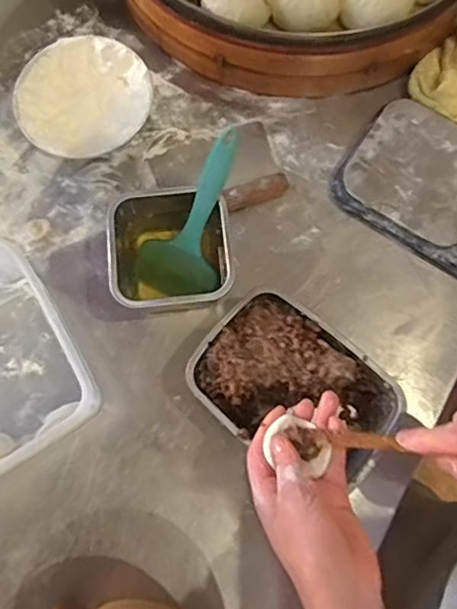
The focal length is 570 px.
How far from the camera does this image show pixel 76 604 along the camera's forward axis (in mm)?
595

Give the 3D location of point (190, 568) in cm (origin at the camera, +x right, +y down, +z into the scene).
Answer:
(-3.7, 24.9, 58.2)

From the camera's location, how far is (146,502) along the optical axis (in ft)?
1.95

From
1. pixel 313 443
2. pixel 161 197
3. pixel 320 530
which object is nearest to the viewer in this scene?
pixel 320 530

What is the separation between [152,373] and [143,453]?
7.9 centimetres

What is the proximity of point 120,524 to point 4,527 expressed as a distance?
114 mm

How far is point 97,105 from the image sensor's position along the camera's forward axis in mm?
640

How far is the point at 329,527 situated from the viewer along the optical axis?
0.43 m

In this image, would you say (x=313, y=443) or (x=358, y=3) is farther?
(x=358, y=3)

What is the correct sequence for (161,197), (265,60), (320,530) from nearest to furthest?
(320,530) → (161,197) → (265,60)

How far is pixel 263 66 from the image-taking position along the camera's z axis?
2.084 ft

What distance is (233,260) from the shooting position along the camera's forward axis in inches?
25.25

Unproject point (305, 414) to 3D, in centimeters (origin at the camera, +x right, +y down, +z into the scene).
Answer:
(6.5, 9.1, 50.5)

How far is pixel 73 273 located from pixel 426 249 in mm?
393

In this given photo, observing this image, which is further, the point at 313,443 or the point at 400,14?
the point at 400,14

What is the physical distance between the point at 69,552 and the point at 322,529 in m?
0.29

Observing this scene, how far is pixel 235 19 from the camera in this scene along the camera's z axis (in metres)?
0.59

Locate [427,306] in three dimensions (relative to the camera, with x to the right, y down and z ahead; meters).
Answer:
(0.217, 0.000, 0.634)

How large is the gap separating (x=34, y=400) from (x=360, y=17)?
0.55 meters

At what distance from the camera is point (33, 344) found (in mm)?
621

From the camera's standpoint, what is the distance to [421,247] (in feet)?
2.07

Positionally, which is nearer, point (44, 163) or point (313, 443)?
point (313, 443)

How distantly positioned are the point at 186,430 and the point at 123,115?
1.155ft
